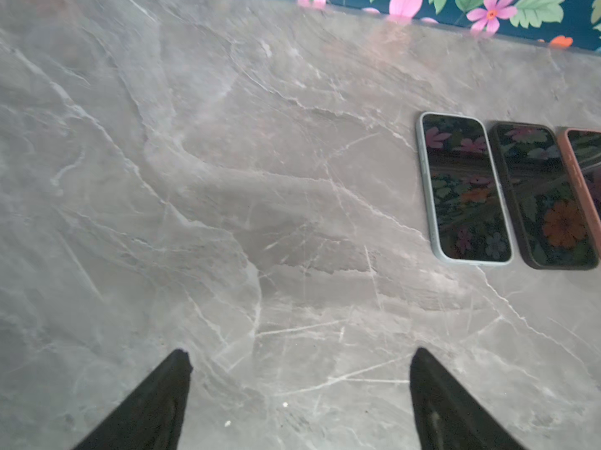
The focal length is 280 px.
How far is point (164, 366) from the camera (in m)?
0.075
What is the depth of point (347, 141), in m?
0.282
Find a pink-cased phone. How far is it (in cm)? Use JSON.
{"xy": [569, 157], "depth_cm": 30.3}
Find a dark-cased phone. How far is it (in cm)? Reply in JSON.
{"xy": [549, 225], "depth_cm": 27.1}
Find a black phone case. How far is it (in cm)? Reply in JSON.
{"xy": [513, 206], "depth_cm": 27.8}
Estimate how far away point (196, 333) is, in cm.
20.2
